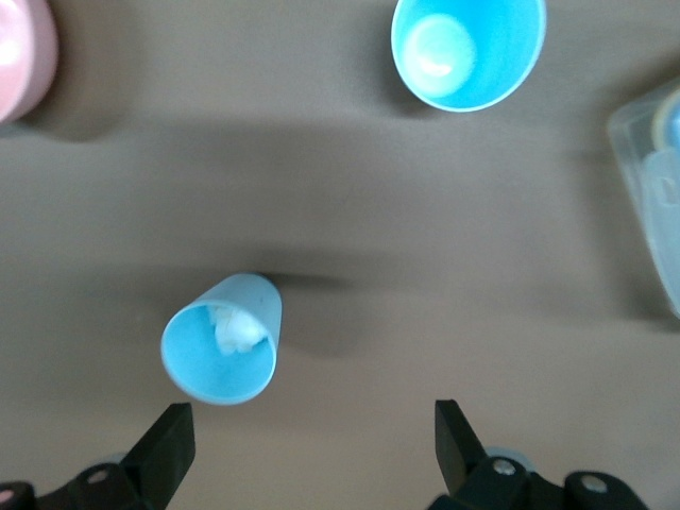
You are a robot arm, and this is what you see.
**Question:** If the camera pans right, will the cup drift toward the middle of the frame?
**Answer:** no

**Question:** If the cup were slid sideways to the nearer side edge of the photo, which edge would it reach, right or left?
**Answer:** left

